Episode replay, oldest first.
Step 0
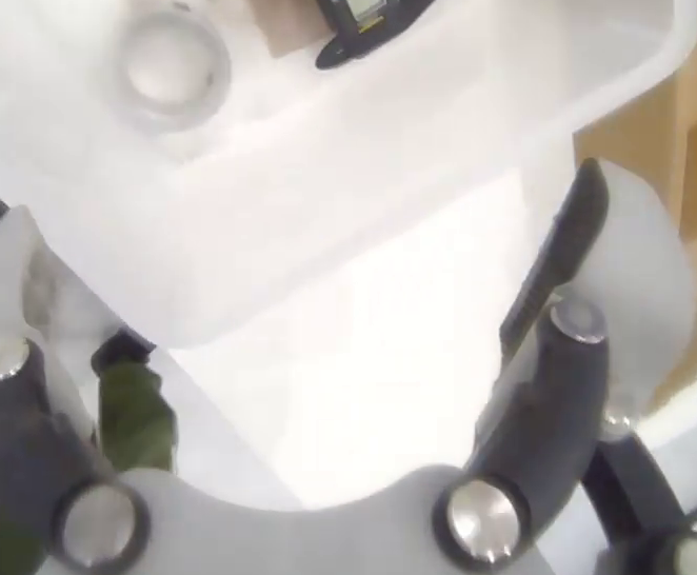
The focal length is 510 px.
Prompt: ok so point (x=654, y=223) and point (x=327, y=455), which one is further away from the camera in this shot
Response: point (x=327, y=455)

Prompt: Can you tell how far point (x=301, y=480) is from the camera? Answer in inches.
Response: ~16.7 in

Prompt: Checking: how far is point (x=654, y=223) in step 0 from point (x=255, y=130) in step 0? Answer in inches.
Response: ~6.9 in

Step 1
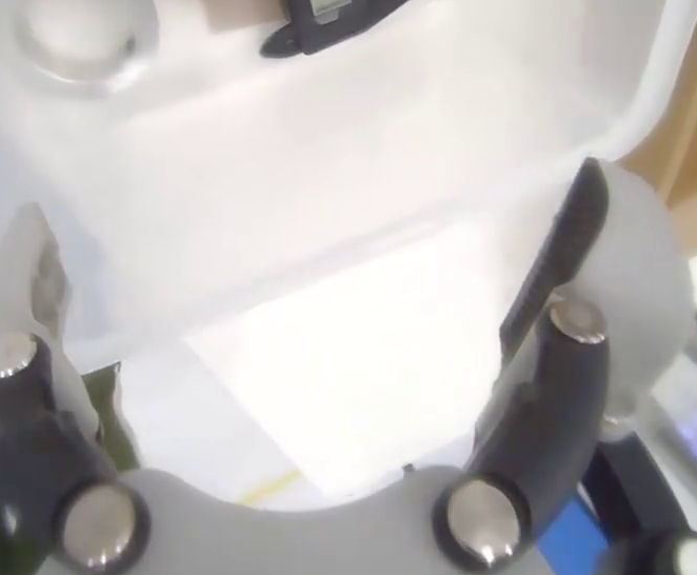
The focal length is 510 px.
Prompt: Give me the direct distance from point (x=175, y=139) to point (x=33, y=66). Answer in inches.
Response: ~2.4 in

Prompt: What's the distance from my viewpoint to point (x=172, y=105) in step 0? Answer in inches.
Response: ~7.8 in

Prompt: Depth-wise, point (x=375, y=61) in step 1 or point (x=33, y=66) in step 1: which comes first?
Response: point (x=33, y=66) in step 1

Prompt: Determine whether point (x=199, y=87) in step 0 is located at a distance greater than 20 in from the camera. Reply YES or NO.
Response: NO

